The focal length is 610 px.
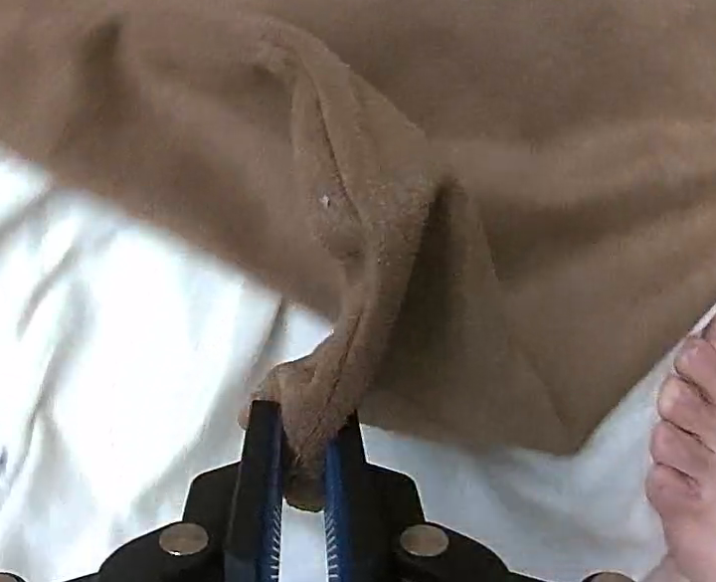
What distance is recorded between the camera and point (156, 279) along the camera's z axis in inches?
6.04

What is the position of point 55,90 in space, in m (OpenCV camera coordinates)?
(-0.077, -0.051, 0.138)

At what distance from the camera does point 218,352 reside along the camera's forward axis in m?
0.16

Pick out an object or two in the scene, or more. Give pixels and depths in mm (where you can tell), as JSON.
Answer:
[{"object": "bed sheet", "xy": [59, 354], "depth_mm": 148}, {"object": "shirt", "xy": [398, 16]}]

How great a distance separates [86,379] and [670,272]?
189 millimetres

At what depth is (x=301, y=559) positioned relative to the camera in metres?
0.17

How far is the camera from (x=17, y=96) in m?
0.14

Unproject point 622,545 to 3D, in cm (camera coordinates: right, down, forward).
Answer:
(10.4, 9.9, 21.0)

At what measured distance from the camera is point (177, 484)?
16.0cm

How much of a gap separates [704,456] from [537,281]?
3.66 inches

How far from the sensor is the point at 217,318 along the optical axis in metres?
0.16

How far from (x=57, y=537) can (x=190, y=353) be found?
71 mm

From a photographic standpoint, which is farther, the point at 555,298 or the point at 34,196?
the point at 555,298

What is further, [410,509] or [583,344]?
[583,344]

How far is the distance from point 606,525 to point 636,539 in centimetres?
2.2

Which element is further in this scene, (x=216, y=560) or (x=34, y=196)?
(x=34, y=196)

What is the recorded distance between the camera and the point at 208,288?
15.7 cm

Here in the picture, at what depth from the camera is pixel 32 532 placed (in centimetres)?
15.2
